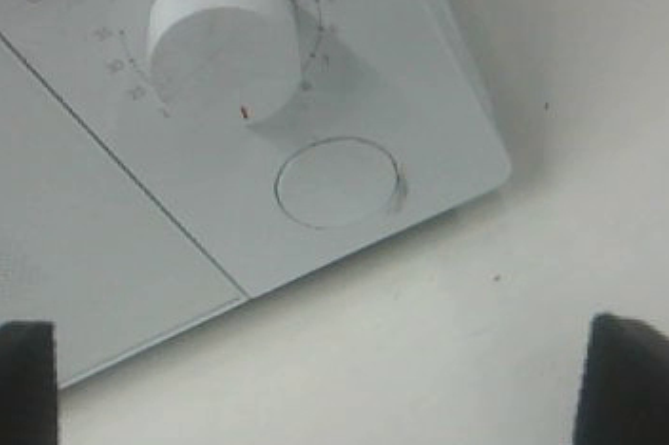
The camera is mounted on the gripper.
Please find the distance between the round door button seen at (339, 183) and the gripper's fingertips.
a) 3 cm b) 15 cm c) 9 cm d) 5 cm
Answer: b
